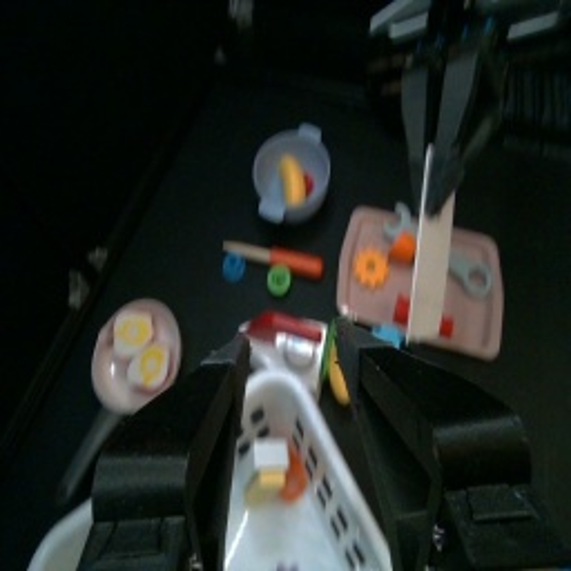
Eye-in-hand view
Is pixel (482, 177) out past 1000mm from the camera? Return a boolean.
False
Is pixel (143, 186) out past 420mm from the camera? Return a boolean.
True
Is pixel (52, 429) out past 200mm from the camera? Return a boolean.
True
Is pixel (487, 250) out past 300mm from the camera? Return a boolean.
True
Is pixel (255, 105) out past 570mm from the camera? Return a boolean.
True
Is pixel (210, 250) out past 900mm from the camera? Return a boolean.
False
